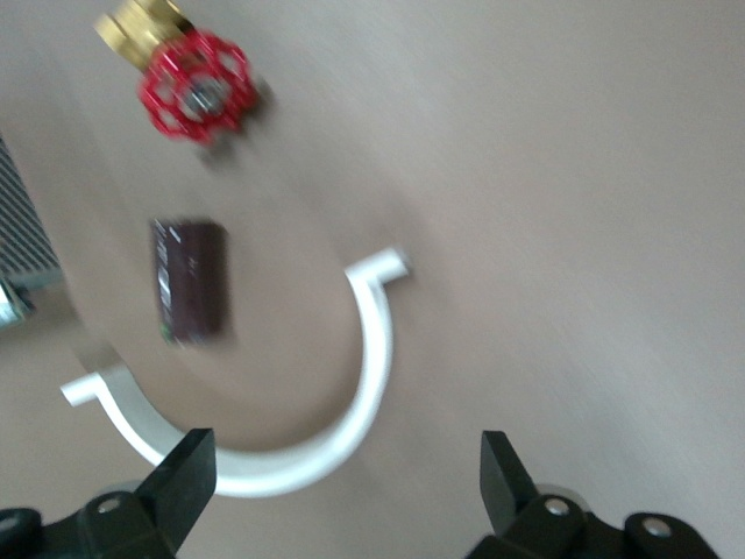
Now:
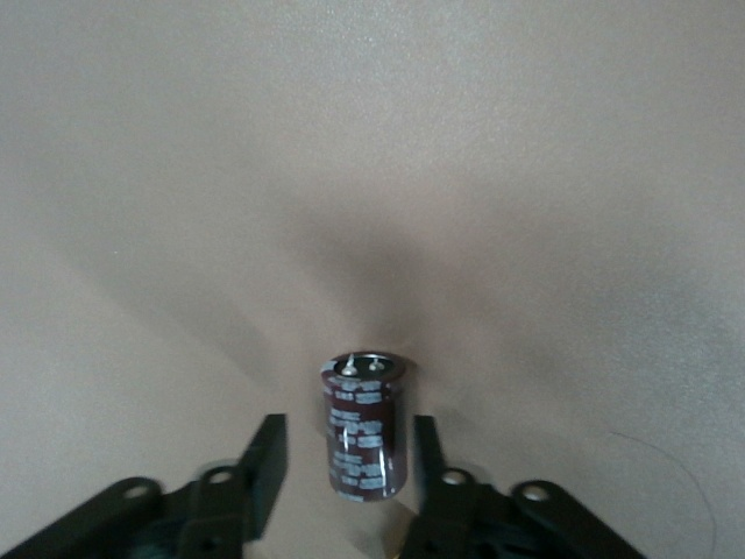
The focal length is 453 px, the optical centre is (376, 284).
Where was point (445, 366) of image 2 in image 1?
out of view
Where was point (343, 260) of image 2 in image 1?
out of view
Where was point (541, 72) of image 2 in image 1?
out of view
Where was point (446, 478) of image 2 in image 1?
on the gripper
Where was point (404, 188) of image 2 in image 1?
out of view
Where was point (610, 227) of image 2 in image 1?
out of view
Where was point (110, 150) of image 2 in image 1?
out of view
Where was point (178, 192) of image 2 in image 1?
out of view
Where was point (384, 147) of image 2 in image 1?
out of view
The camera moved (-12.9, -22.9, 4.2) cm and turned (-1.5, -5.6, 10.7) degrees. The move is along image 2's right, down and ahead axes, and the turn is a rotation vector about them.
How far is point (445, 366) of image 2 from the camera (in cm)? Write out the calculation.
In image 1: out of view, so can't triangulate
Estimated depth ≈ 17.1 cm
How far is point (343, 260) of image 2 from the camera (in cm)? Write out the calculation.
In image 1: out of view, so can't triangulate
Estimated depth ≈ 17.0 cm
